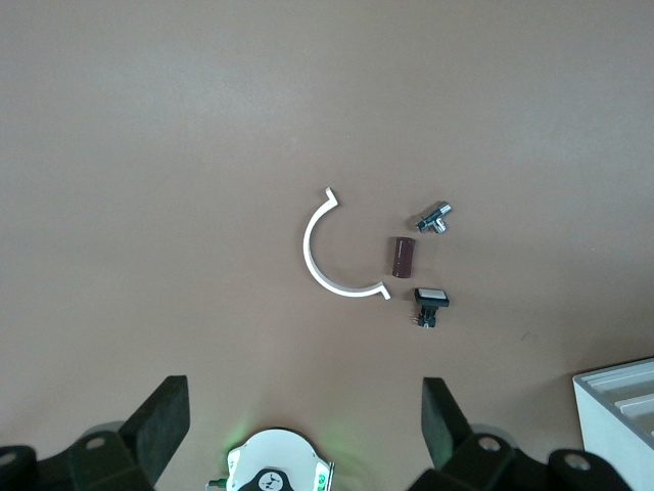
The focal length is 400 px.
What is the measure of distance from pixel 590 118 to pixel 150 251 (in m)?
0.715

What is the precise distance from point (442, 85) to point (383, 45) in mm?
104

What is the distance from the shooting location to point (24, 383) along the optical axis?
28.24 inches

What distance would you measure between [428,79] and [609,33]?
25.8 cm

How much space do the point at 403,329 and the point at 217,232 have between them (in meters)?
0.347

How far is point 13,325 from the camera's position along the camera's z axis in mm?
693

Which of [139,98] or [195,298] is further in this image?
[195,298]

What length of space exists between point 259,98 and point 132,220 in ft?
0.935

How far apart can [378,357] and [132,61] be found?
0.608 meters

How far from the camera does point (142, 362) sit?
70.1 centimetres

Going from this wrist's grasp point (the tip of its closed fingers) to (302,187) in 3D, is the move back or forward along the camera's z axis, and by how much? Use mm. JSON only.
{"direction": "forward", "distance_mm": 456}

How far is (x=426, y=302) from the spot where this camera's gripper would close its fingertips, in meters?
0.484

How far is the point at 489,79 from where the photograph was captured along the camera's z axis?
0.575 m

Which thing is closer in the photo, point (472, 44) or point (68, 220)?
point (472, 44)

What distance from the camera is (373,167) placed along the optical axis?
60.9 centimetres

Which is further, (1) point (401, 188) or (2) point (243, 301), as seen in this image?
(2) point (243, 301)

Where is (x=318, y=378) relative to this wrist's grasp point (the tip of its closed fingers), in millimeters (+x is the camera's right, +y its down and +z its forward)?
(-11, 164, 530)

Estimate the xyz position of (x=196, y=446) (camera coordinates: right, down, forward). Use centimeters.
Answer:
(-25.0, 36.8, 73.6)

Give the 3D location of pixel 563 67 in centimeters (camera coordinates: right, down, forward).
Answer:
(33.7, -26.4, 56.7)

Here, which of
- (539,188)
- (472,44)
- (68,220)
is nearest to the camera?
(472,44)

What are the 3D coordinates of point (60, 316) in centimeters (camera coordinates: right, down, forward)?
(-47.1, 11.6, 68.6)

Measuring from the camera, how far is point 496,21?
21.96 inches

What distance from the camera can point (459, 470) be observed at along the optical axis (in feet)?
0.304

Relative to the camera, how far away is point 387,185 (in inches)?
24.19

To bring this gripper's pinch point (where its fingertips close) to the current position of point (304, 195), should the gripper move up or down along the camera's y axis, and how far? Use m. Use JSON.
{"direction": "up", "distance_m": 0.147}

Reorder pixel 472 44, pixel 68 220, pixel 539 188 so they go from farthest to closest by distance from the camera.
1. pixel 68 220
2. pixel 539 188
3. pixel 472 44

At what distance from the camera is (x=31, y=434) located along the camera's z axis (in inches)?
29.22
